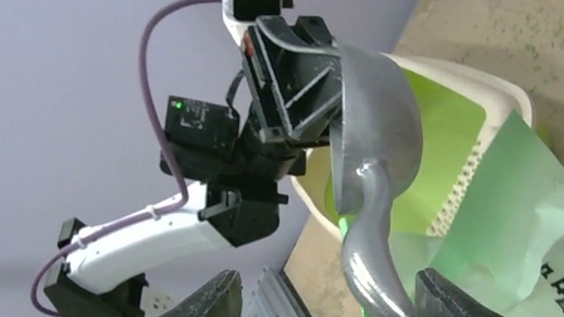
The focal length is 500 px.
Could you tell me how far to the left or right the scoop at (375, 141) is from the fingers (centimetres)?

Should be 2.1 cm to the right.

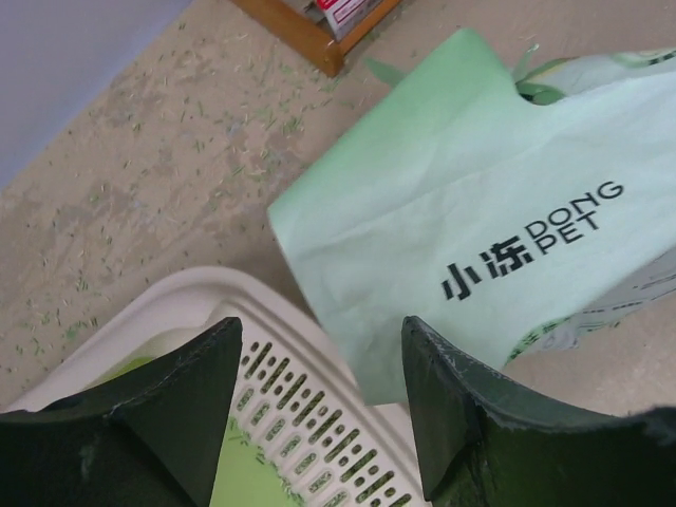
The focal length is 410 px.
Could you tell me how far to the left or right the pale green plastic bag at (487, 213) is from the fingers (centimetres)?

Should be 6.3 cm to the right.

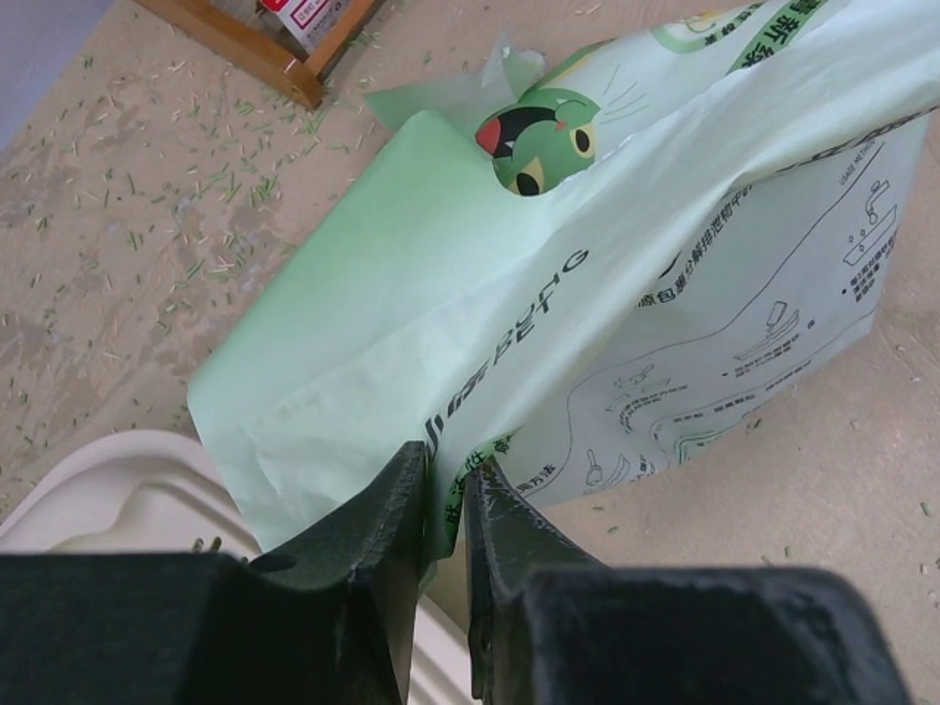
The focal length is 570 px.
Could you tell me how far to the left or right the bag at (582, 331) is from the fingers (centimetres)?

Should be 3.1 cm to the right.

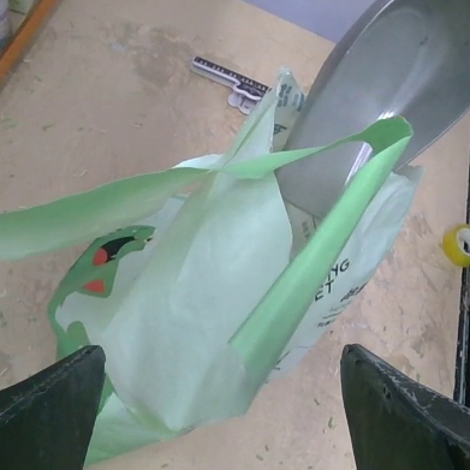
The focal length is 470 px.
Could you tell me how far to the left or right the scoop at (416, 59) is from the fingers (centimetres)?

Should be 10.1 cm to the right.

